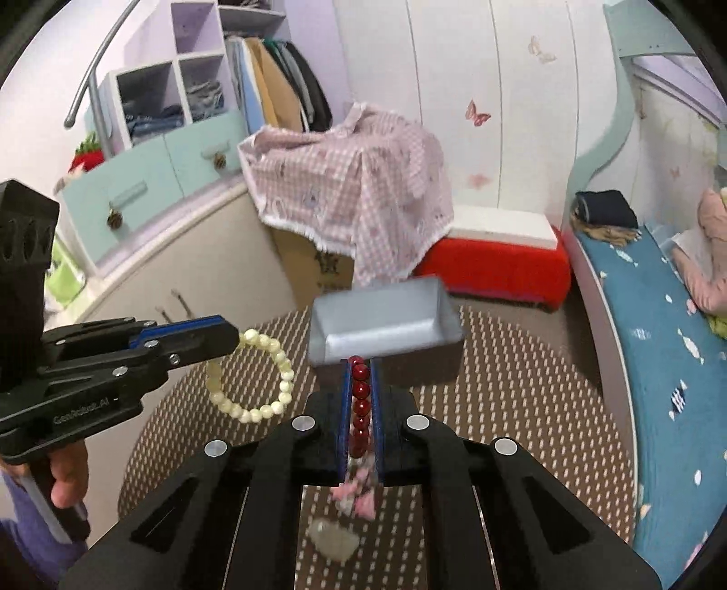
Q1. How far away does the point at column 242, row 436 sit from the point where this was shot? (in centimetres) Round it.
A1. Approximately 26 cm.

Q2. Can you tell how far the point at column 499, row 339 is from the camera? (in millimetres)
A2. Depth: 302 mm.

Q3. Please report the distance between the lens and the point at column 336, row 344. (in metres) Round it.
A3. About 0.34 m from the camera.

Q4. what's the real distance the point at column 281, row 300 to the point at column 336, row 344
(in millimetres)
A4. About 878 mm, straight-line.

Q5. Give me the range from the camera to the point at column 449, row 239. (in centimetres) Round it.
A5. The depth is 119 cm.

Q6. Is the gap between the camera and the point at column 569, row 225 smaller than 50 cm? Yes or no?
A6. no

